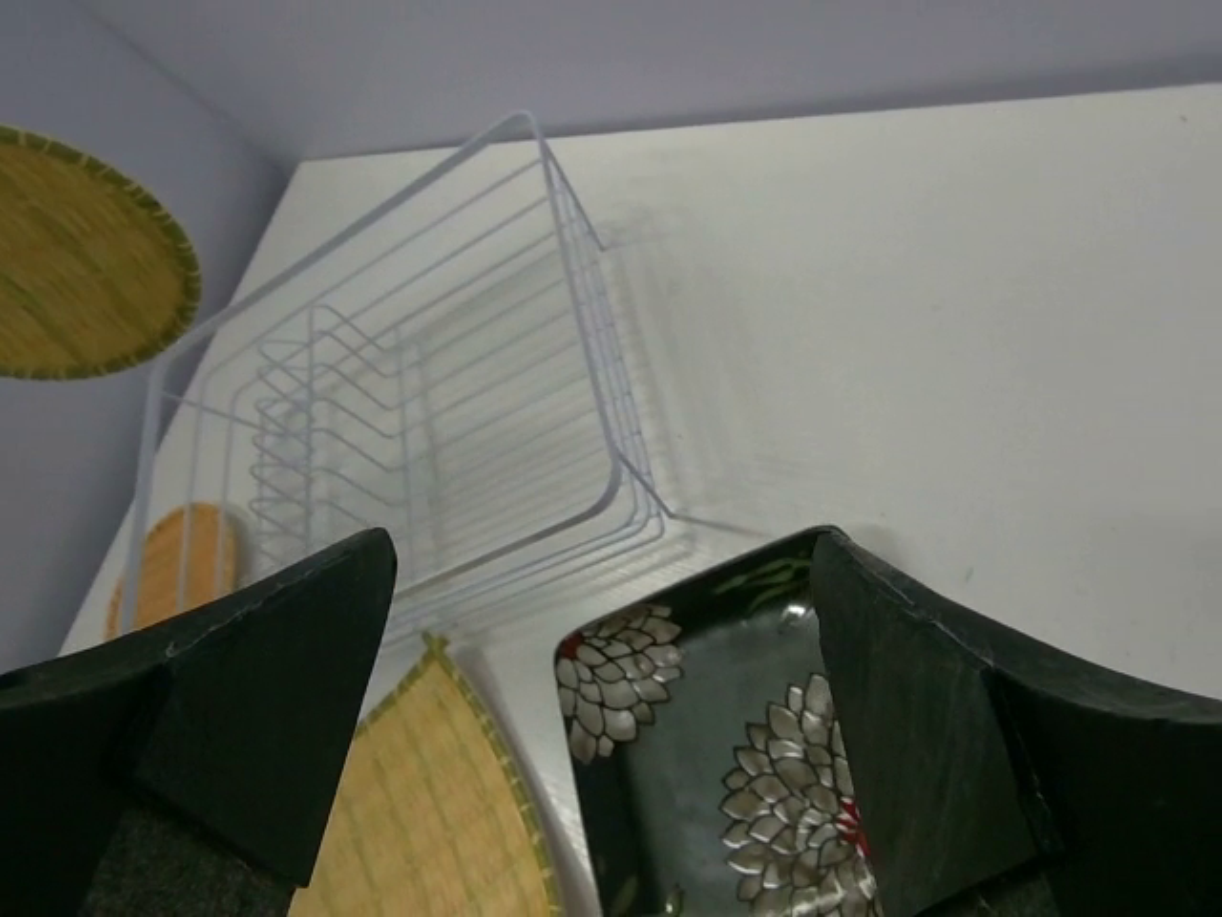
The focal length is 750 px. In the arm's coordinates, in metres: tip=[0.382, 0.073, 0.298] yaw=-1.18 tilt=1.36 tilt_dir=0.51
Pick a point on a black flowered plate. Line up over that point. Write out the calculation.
Black flowered plate: pixel (745, 767)
Where the gripper would land: (886, 713)
Gap right in the image: about -0.072 m
Gap up in the image: about -0.023 m
Image right, in the arm's axes = (cos(yaw), sin(yaw)) = (cos(-1.18), sin(-1.18)) = (0.381, -0.925)
Image up, in the arm's axes = (-sin(yaw), cos(yaw)) = (0.925, 0.381)
Move = gap right * image right + gap up * image up = -0.072 * (0.381, -0.925) + (-0.023) * (0.925, 0.381) = (-0.049, 0.058) m
Target = tip + move = (0.382, 0.073) + (-0.049, 0.058) = (0.333, 0.131) m
Distance to move = sqrt((-0.049)^2 + 0.058^2) = 0.076 m
Lined up to begin with (within 0.02 m)? 0.076 >= 0.02, so no
